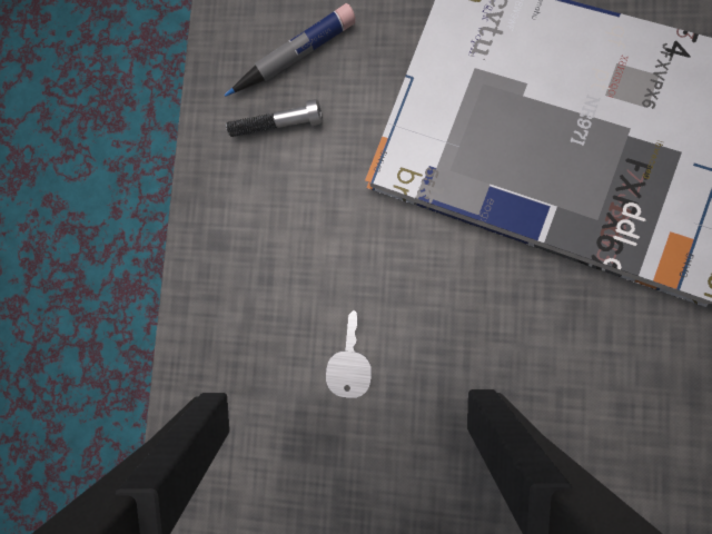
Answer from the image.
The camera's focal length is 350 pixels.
(1) What's the extra depth of the point at (89, 146) beyond the key located at (348, 367)?
Options: 42.8in | 195.6in | 91.5in | 418.2in
Solution: 42.8in
(2) Depth to the book located at (562, 136), please.
Options: 8.1in | 11.6in | 5.6in | 3.9in
Solution: 8.1in
(3) Work out how far the point at (241, 307) is from the camera's viewpoint.
Options: 16.5in | 29.9in | 9.1in
Solution: 9.1in
(4) depth of the bolt located at (277, 119)
Options: 8.9in | 13.2in
Solution: 8.9in
(5) Let me know whether the marker located at (297, 48) is farther from the camera than 20in.
Options: No | Yes
Solution: No
(6) nearer the camera? the point at (460, 298) or the point at (2, 207)
Options: the point at (460, 298) | the point at (2, 207)
Solution: the point at (460, 298)
(7) So how far away from us is the point at (332, 33) in this picture?
Options: 9.2in | 35.3in | 69.4in | 18.0in
Solution: 9.2in
(8) Between the marker located at (297, 48) and the key located at (348, 367), what's the distance?
Options: 8.2in | 5.0in
Solution: 8.2in
